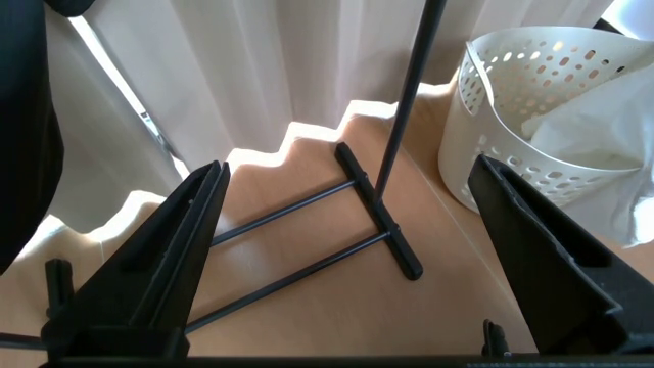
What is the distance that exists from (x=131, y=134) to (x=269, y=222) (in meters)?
0.377

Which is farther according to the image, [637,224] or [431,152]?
[431,152]

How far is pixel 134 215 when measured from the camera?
2.898ft

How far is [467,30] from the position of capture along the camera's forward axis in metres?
0.897

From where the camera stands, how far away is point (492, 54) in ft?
2.560

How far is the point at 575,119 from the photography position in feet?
2.219

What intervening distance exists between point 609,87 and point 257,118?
2.355 feet

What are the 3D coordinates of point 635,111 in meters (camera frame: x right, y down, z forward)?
(0.535, -0.119, 0.572)

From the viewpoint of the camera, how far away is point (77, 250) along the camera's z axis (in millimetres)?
838

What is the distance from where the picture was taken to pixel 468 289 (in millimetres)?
777

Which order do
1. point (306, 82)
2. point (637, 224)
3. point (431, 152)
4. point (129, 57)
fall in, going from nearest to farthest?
point (129, 57) < point (637, 224) < point (306, 82) < point (431, 152)

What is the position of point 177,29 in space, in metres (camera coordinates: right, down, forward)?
(-0.248, -0.259, 0.571)

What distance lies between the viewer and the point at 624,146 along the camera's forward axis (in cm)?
55.9

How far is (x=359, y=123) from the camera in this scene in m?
1.034

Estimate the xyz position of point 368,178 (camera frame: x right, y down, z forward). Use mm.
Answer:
(120, -10, 897)

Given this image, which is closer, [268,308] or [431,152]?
[268,308]

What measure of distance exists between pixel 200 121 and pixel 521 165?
2.154 feet

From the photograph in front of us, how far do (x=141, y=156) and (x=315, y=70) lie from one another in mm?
422

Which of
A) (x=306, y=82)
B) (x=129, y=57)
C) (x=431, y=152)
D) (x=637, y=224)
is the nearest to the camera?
(x=129, y=57)

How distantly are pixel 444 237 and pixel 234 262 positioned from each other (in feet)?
1.711

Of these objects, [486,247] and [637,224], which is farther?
[486,247]

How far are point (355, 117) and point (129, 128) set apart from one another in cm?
63.4

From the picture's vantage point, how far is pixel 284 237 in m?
0.846
